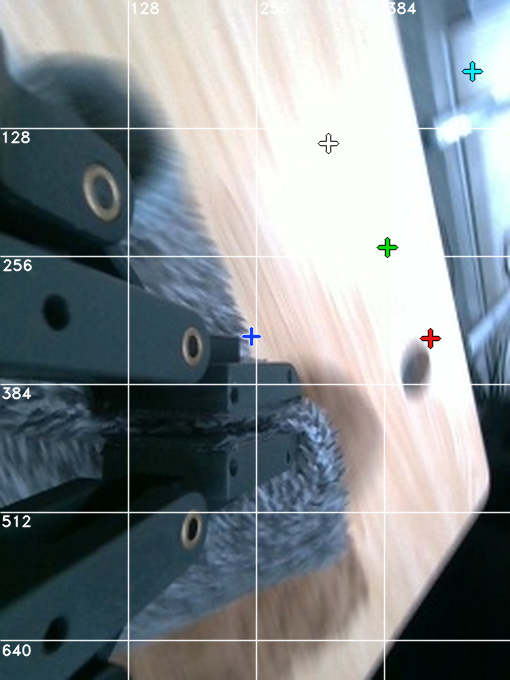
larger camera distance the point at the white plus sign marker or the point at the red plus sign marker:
the point at the red plus sign marker
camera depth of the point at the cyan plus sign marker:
1593mm
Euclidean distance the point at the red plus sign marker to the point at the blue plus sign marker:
220mm
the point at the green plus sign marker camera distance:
392mm
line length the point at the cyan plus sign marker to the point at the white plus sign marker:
1602mm
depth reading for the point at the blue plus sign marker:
308mm
